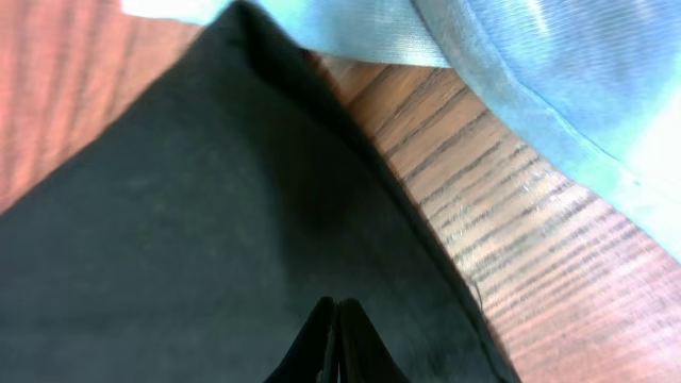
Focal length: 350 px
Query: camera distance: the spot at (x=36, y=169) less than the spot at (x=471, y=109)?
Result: No.
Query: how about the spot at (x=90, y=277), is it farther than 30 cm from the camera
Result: No.
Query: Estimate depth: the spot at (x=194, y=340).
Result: 15.2 cm.
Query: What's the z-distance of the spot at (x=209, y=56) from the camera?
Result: 9.3 cm.
